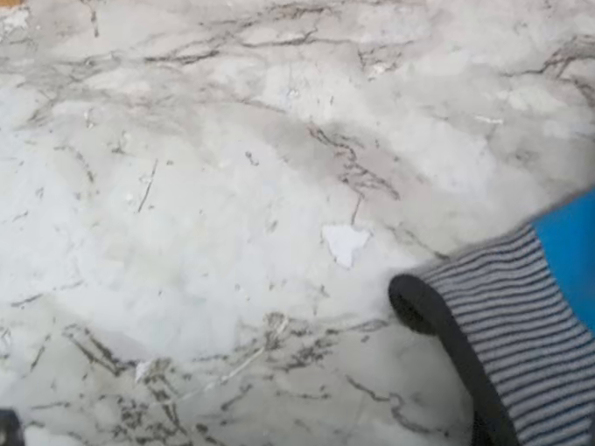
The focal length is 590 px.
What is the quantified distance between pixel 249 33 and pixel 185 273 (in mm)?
108

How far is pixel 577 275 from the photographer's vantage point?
172mm

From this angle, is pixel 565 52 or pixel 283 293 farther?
pixel 565 52

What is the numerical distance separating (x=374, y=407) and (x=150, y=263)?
0.07m

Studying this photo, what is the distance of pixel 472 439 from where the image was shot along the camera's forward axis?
165mm

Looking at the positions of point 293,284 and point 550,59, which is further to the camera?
point 550,59

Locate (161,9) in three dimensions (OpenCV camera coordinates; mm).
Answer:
(-59, -88, 245)

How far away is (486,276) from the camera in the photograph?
171mm

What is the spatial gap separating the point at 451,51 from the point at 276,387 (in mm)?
155

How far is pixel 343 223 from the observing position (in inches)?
7.78

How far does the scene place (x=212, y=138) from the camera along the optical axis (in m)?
0.21

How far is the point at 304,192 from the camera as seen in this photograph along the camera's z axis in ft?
0.66

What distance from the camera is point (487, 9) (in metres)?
0.27

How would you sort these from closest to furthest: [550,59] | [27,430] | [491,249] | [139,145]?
[27,430] < [491,249] < [139,145] < [550,59]

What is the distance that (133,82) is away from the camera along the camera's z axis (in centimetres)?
22.2

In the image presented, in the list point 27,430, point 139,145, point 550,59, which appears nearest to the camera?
point 27,430

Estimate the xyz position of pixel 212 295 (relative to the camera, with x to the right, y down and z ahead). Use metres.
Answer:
(-0.025, 0.018, 0.180)

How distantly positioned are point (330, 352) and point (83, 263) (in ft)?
0.26

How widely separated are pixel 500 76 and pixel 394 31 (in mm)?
49

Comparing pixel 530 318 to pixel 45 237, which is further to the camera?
pixel 45 237

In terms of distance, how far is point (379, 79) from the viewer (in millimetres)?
235

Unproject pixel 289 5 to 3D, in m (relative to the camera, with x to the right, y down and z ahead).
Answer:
(-0.003, -0.093, 0.255)

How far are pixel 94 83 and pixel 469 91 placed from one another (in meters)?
0.15
